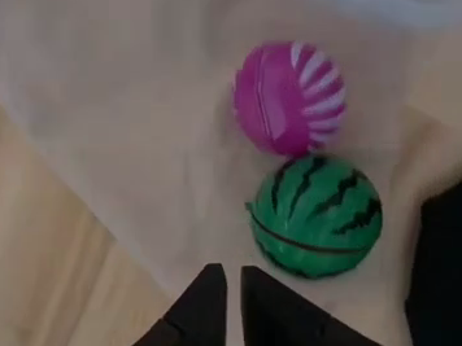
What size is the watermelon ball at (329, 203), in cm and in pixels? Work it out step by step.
True size ≈ 5.9 cm
Edge pixels: (271, 262), (361, 172)
Size in pixels = √((361 − 271)² + (262 − 172)²) = 127 px
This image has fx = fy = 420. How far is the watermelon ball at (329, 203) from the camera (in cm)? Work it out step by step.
Depth = focal length × true size / size in pixels = 420 × 5.9 / 127 = 19.5 cm
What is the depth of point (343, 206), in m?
0.19
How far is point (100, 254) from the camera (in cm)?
27.2
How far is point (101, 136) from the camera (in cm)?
24.2
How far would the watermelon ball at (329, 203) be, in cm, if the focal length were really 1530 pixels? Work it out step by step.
Depth = focal length × true size / size in pixels = 1530 × 5.9 / 127 = 71.1 cm
